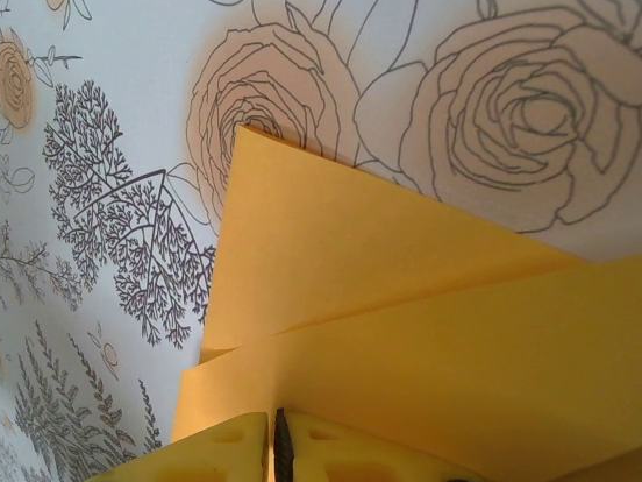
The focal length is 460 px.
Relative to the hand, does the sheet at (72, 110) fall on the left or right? Left, judging by the image.
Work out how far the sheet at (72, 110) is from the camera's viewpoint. Estimated at 0.121 m.
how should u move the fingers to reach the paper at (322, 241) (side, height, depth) Move 0.007 m to the right, 0.042 m up and 0.000 m forward.
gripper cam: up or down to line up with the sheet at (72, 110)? The gripper should go up.
